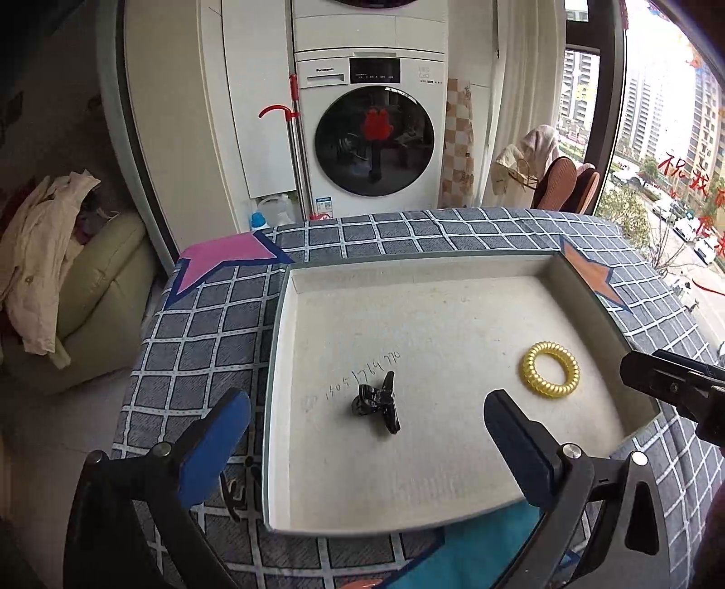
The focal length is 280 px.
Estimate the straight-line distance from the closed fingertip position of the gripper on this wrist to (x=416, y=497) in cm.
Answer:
8.4

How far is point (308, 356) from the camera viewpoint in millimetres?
215

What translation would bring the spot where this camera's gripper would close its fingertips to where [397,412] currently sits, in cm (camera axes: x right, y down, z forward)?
(2.2, 3.5, 5.0)

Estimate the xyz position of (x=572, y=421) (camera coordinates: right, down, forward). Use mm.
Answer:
(160, 86, 159)

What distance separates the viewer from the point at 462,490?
139 mm

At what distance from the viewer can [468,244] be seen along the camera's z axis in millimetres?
318

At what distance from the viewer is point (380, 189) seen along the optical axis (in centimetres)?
114.7

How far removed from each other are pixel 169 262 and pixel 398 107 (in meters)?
1.082

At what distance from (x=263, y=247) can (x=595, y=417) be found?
39.3cm

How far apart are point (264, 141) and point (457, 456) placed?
1183 mm

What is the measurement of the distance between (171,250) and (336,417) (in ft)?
3.325

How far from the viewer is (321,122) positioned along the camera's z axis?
0.893 m

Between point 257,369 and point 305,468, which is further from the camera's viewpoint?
point 257,369

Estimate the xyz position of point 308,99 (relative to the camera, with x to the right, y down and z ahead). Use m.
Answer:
(-0.212, -0.786, 0.815)

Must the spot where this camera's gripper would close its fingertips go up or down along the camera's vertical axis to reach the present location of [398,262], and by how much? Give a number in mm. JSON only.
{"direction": "up", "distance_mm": 78}

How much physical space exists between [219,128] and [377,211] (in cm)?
78.4

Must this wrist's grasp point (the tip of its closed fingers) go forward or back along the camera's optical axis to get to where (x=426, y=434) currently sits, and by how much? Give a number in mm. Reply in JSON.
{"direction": "forward", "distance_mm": 37}

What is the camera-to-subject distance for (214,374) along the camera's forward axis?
0.206 meters

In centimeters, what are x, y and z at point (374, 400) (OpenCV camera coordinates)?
(0.6, 5.6, 16.8)

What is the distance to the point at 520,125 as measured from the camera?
0.817 meters

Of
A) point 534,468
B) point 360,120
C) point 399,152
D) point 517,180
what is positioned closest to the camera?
point 534,468

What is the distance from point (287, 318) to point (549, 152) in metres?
0.982

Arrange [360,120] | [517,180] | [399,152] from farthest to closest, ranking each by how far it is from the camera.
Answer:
[399,152]
[360,120]
[517,180]

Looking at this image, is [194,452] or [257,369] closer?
[194,452]

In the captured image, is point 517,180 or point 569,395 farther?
point 517,180

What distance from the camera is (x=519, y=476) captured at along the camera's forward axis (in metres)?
0.071

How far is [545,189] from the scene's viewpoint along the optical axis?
0.689 metres
